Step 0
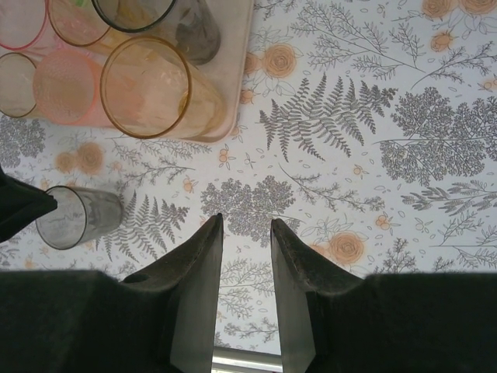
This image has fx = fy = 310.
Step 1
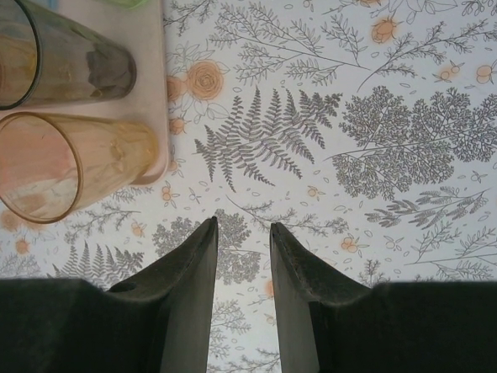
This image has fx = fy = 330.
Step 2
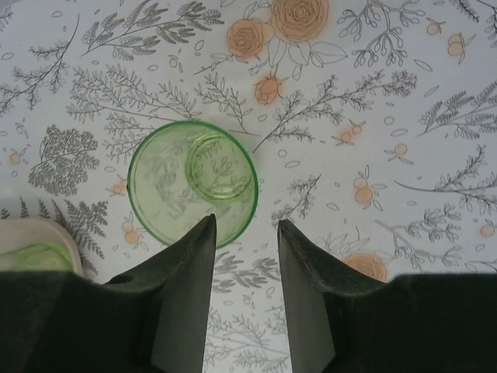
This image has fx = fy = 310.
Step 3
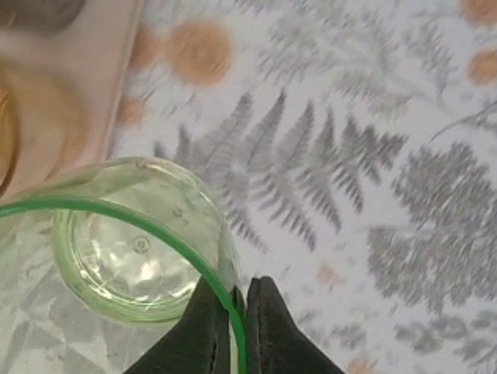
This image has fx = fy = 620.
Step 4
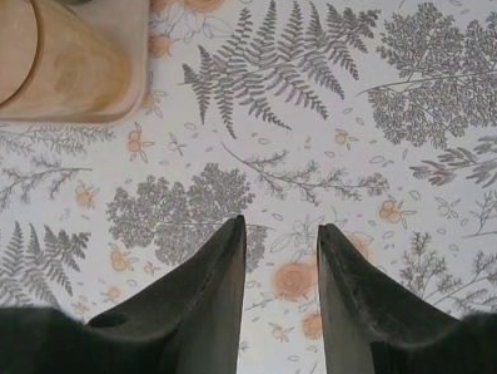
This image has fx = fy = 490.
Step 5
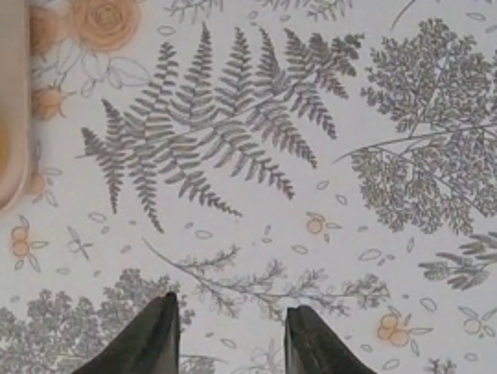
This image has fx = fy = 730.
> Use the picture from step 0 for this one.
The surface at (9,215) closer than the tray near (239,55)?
Yep
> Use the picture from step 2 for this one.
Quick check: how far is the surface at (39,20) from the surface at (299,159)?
Around 9.1 in
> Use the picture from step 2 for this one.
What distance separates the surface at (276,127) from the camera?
Around 9.0 in
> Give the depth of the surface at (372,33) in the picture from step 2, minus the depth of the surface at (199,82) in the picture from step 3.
-6.8 in
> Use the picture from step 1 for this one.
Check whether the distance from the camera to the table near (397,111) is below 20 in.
Yep
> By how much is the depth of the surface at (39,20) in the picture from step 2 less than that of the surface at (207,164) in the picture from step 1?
4.8 in
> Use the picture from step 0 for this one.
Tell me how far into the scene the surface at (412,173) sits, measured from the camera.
Around 13.5 in
